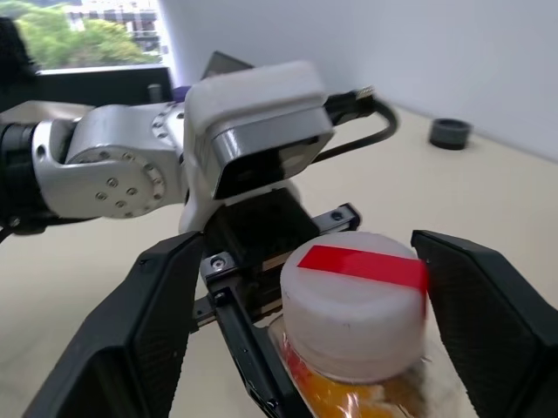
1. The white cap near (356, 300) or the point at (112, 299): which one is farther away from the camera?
white cap near (356, 300)
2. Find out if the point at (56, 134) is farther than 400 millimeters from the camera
No
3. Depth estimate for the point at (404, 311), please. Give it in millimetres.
88
